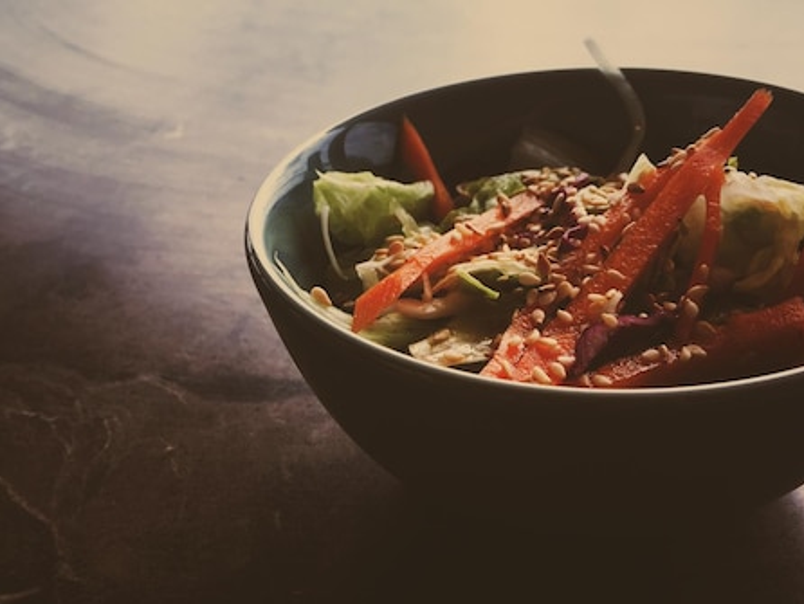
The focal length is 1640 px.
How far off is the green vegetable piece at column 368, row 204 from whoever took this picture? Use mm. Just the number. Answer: 417
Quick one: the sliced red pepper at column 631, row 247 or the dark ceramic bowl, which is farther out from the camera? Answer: sliced red pepper
